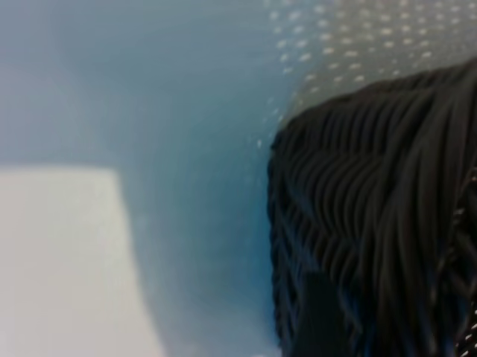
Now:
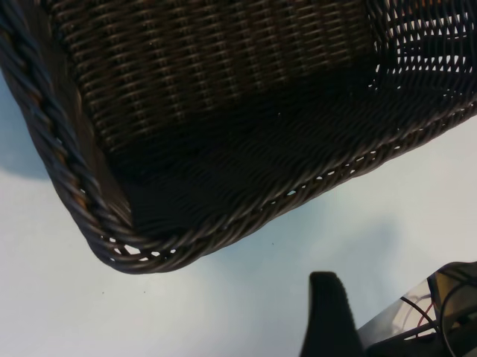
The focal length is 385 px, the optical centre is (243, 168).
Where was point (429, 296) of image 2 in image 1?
out of view
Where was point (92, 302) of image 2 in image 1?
out of view
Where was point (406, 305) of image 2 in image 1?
out of view
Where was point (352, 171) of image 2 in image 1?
out of view
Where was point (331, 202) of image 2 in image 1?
out of view
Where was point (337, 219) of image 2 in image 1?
out of view
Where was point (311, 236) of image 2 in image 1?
out of view
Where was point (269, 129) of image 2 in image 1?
out of view
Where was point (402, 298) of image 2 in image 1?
out of view
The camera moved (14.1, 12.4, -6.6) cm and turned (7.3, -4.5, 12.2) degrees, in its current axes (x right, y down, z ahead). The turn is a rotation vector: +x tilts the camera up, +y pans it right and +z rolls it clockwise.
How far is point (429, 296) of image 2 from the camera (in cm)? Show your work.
In image 1: out of view, so can't triangulate
Depth ≈ 35.7 cm
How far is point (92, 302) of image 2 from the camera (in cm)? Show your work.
In image 1: out of view, so can't triangulate
Depth ≈ 20.4 cm
